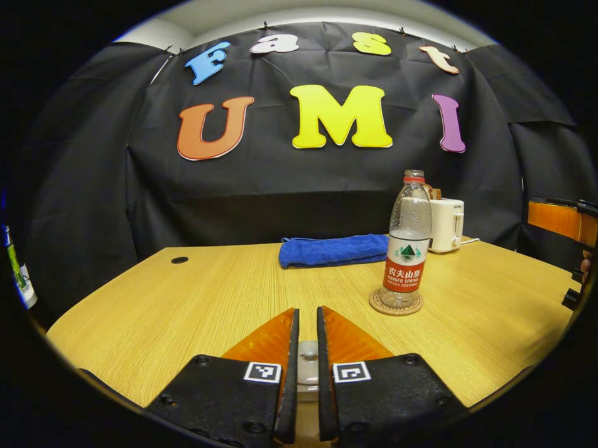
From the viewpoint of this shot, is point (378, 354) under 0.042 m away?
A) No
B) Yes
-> A)
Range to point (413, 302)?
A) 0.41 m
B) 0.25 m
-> B)
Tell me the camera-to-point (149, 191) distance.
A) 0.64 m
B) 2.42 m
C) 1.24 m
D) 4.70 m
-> A)
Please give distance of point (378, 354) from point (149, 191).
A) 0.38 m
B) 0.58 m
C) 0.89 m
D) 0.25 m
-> C)
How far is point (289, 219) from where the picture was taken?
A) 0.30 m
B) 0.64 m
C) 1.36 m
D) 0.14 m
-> B)
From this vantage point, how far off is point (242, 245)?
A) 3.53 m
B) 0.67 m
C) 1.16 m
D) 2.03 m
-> B)
